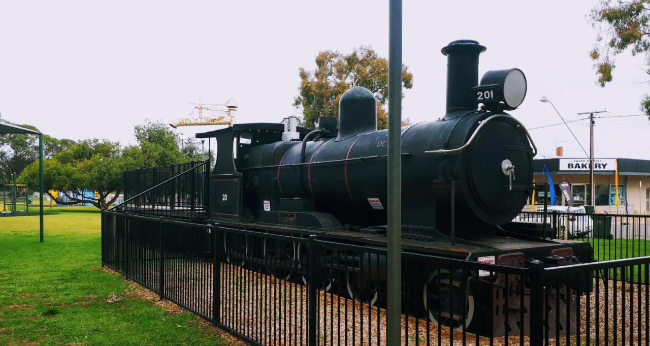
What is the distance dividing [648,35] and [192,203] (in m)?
13.2

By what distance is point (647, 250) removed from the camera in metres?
11.0

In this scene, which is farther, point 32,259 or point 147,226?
point 32,259

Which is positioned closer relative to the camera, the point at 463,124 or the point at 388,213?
the point at 388,213

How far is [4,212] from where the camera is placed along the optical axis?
27203mm

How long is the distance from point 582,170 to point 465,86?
3175 cm

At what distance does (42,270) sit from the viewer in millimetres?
9750

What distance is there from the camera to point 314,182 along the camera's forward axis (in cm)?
869

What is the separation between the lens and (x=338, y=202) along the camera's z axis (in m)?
8.39

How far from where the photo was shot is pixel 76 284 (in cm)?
837

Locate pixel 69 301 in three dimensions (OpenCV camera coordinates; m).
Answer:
(-3.82, 1.92, 7.21)

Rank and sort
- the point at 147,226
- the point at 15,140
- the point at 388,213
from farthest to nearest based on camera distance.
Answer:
the point at 15,140, the point at 147,226, the point at 388,213

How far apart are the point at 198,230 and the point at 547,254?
450cm

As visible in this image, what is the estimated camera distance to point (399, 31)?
2863mm

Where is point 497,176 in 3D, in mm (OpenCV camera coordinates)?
(2297, 47, 6395)

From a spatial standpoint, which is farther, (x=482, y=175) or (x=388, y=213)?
(x=482, y=175)

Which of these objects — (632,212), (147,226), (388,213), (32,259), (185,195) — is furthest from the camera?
(632,212)

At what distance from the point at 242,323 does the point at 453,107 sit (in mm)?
4059

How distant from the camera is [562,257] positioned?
222 inches

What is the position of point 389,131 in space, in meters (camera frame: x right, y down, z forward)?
(0.38, -0.24, 2.85)

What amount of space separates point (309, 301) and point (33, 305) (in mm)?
4876

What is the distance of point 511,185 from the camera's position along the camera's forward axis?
21.2 feet

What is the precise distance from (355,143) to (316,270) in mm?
4038
